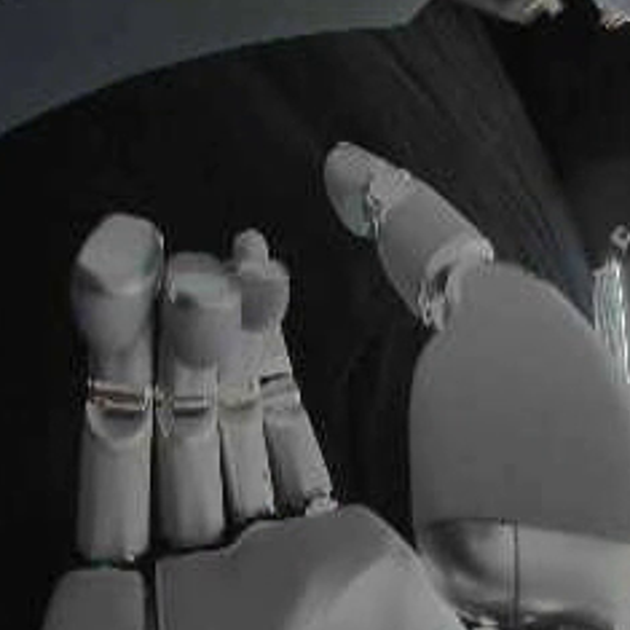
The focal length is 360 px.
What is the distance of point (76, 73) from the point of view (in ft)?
0.754

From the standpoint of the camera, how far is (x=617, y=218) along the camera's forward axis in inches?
109.60

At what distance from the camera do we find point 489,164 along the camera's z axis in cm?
175.7

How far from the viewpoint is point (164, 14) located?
0.252 meters

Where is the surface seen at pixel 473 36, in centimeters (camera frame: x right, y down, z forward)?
(108.2, -155.5, 203.7)

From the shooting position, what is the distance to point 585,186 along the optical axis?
2.844m

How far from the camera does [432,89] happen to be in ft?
4.853

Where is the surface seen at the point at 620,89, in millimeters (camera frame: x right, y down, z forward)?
(2703, -1604, 2208)

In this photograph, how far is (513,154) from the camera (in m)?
2.073

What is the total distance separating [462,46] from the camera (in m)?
1.846

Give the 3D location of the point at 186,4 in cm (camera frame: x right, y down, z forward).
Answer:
(-11.7, -21.7, 25.8)

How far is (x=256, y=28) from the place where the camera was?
36.6 cm
